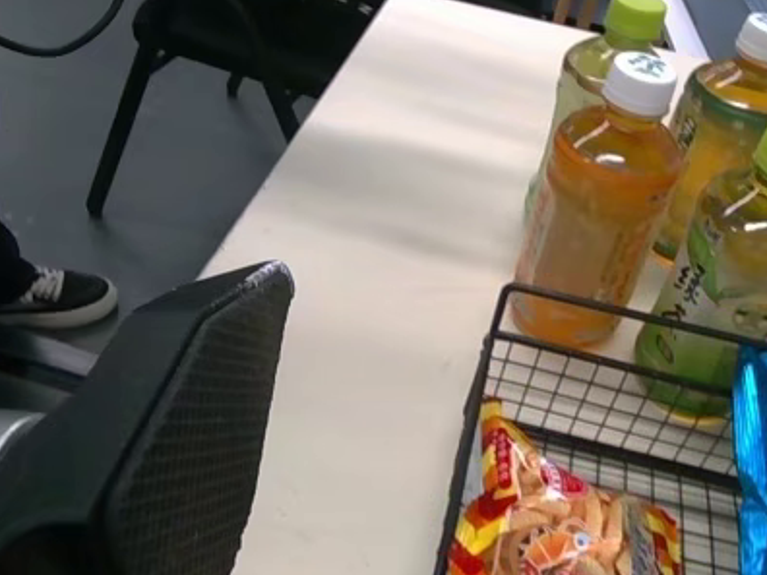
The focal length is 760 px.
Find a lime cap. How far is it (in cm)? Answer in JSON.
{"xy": [634, 12], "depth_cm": 36.7}
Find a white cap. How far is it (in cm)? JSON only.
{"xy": [638, 86], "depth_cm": 31.6}
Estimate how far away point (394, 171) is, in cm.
49.3
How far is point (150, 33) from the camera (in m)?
1.171
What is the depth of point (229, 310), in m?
0.080
